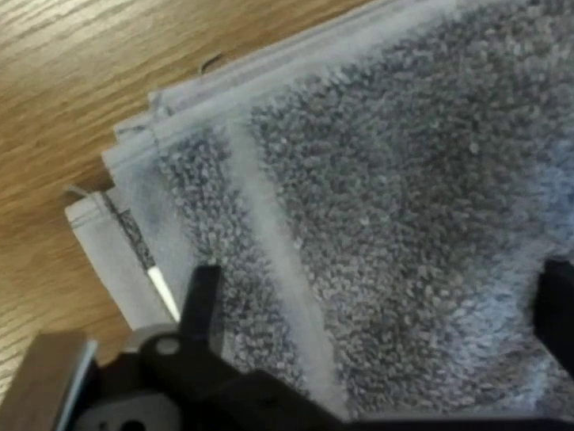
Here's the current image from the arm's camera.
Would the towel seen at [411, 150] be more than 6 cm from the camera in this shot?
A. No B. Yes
B
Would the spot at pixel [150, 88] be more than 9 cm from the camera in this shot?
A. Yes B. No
A
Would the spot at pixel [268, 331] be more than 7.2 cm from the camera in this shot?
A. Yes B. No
A
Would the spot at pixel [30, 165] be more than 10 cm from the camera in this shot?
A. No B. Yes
B
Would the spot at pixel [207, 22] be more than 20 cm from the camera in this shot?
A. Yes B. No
B
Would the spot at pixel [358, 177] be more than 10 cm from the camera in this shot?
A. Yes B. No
A
